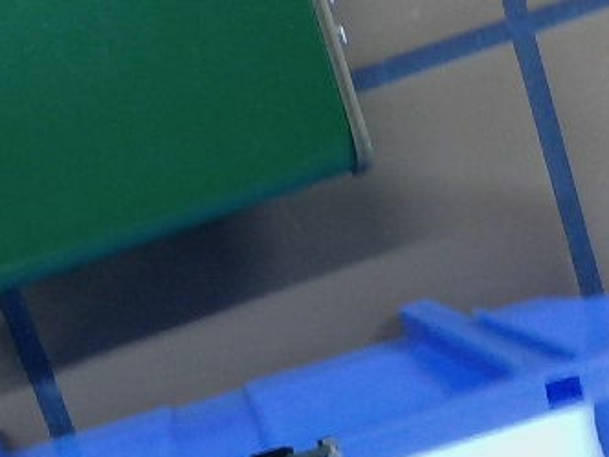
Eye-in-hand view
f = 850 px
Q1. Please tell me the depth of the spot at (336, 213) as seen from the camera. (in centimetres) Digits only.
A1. 36.3

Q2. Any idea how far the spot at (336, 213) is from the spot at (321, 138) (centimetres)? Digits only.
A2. 7.9

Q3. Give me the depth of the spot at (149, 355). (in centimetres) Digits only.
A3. 35.1

